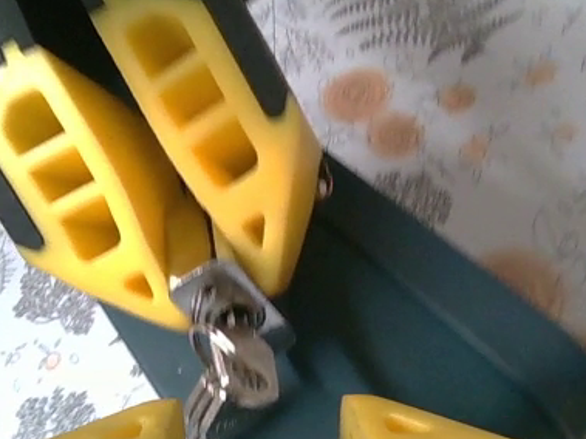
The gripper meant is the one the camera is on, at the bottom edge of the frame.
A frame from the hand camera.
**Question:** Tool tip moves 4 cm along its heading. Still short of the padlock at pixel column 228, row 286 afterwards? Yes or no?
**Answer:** No.

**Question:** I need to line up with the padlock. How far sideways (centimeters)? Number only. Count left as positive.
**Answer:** +0.6

